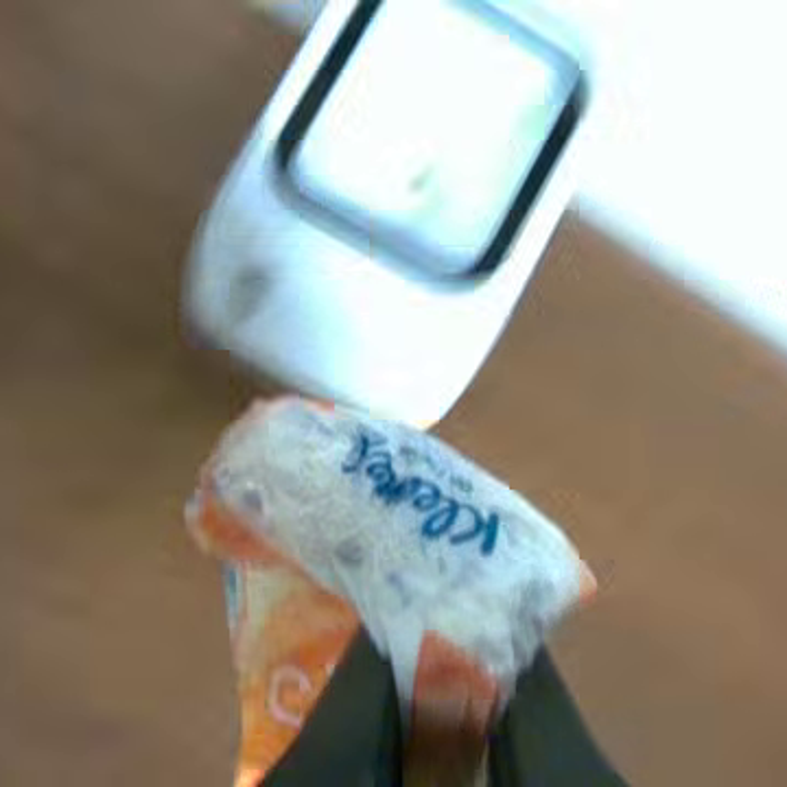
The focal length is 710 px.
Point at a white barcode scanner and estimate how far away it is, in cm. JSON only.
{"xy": [379, 221], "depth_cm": 21.0}
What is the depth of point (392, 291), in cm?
20.7
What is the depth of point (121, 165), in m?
0.27
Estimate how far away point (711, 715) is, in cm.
26.4
